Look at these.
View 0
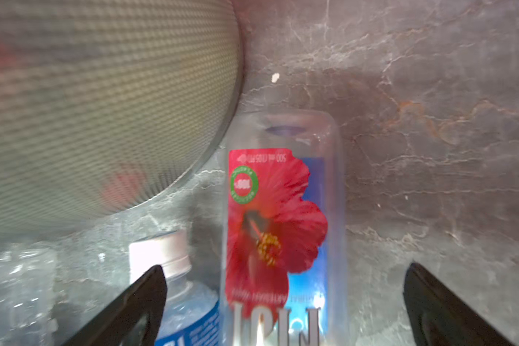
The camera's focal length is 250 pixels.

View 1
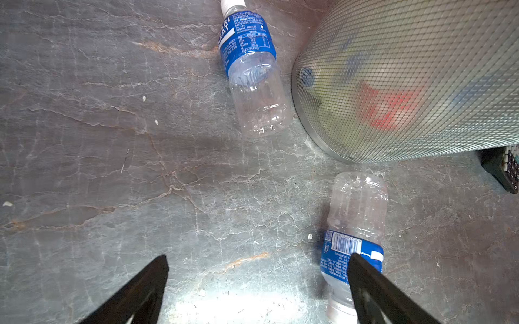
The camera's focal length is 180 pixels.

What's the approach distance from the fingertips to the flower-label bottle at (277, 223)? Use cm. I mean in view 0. 1.9
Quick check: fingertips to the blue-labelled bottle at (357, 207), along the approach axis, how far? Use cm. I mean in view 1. 10.2
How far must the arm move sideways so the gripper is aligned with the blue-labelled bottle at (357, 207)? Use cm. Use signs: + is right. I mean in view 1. 11.5
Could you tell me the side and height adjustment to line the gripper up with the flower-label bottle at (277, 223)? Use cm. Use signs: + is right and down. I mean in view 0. (-0.3, -1.0)
